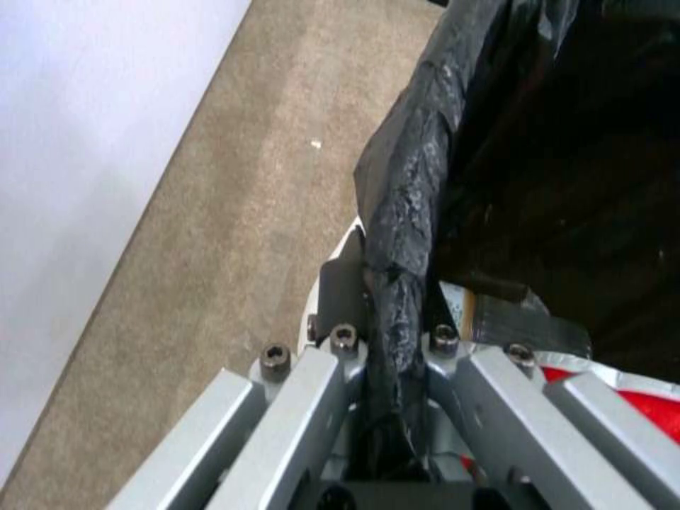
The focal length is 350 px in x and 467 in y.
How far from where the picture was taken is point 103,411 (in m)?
0.44

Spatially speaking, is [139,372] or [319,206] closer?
[139,372]

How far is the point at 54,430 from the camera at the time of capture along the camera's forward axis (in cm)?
42.6

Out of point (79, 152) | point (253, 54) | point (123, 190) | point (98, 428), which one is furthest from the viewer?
point (253, 54)

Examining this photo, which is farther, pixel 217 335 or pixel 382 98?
pixel 382 98

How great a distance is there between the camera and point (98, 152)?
0.42 m

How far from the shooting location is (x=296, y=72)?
0.76 m

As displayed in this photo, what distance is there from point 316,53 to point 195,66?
0.969 ft

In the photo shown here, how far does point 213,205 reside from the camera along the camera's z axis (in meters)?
0.59

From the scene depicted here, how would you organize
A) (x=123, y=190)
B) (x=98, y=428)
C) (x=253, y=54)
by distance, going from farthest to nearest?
(x=253, y=54) → (x=123, y=190) → (x=98, y=428)

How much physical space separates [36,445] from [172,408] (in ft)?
0.50

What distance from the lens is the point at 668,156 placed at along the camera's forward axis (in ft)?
0.56

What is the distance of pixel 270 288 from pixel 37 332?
0.934 feet

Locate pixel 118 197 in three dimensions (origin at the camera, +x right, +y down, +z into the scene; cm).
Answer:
(-30.7, -5.9, 47.9)

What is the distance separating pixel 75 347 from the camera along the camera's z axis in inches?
18.19

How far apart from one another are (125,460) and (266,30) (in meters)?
0.70

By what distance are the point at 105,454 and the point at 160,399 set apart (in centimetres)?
7.3

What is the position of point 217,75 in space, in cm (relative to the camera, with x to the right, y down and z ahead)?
(-25.2, -28.0, 71.7)

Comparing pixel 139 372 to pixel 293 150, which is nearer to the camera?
pixel 139 372

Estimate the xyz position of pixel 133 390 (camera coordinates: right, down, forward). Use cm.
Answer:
(-27.3, 13.6, 45.7)

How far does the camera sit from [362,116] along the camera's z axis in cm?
73.9

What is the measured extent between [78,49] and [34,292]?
200mm

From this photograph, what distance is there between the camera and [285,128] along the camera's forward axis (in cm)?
69.0
